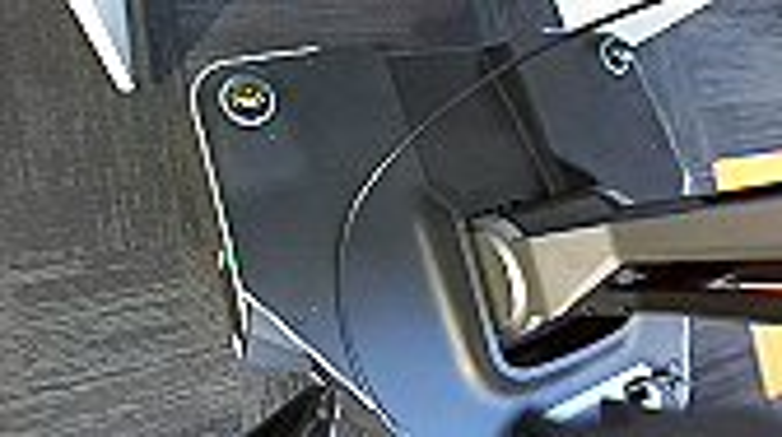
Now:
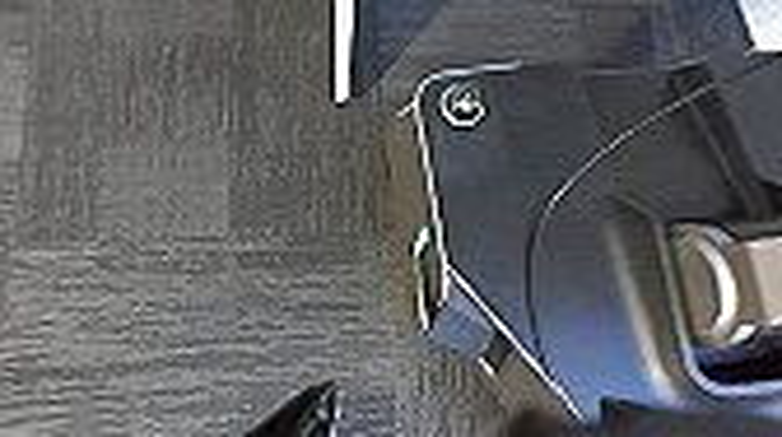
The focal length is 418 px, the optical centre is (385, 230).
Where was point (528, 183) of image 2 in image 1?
[330, 184]
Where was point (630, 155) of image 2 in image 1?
[438, 141]
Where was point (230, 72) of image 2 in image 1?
out of view
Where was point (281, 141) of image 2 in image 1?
[60, 143]
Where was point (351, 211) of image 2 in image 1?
[165, 219]
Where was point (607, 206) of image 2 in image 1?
[414, 201]
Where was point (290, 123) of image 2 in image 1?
[69, 119]
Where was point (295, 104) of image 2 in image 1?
[73, 94]
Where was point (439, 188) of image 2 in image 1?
[227, 203]
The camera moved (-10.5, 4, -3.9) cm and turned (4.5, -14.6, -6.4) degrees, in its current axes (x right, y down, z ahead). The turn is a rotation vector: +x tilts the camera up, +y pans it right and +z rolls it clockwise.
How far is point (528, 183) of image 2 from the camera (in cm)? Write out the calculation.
Match in image 1: (330, 184)
Lens distortion: small
Corrected for the turn = (330, 184) rotated by (-4.5, 14.6, 6.4) degrees = (441, 217)
Disparity in x = 441 - 528 = -87 px
Pixels from centre = 441 - 385 = 56 px
Depth = (focal length * move right - pixels from centre * move ahead) / disparity = (418 * (-10.5) - 56 * (-3.9)) / (-87) = (-4389 - (-218.4)) / (-87) = -4170.6 / (-87) = 47.9 cm
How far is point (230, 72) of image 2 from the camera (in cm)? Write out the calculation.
Match in image 1: out of view, so can't triangulate
Depth by eye: about 76.6 cm
